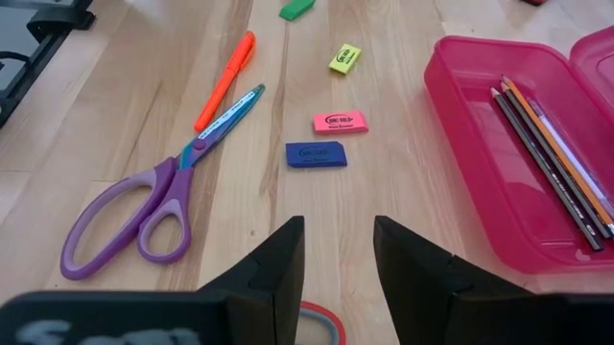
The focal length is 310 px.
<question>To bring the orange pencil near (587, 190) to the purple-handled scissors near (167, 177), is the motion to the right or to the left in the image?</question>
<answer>Left.</answer>
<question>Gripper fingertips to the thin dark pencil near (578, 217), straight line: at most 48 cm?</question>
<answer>Yep.</answer>
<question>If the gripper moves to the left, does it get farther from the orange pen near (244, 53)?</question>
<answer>Nope.</answer>
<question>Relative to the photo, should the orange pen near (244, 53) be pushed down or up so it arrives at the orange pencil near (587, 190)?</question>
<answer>Down.</answer>
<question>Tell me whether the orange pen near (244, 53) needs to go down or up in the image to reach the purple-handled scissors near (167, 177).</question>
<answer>Down.</answer>
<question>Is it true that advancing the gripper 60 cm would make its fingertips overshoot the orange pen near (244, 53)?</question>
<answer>Yep.</answer>
